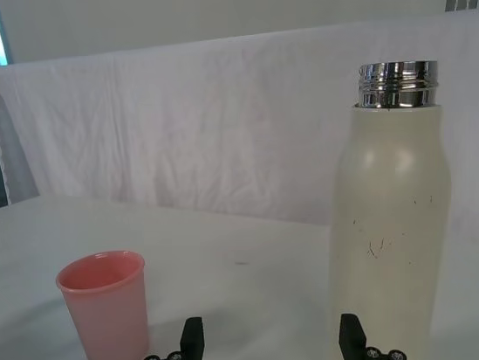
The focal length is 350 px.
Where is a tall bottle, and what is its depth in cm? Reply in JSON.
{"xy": [392, 183], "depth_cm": 16.1}
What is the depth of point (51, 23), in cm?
100.3
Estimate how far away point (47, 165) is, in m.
0.859
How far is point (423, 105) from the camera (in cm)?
15.5
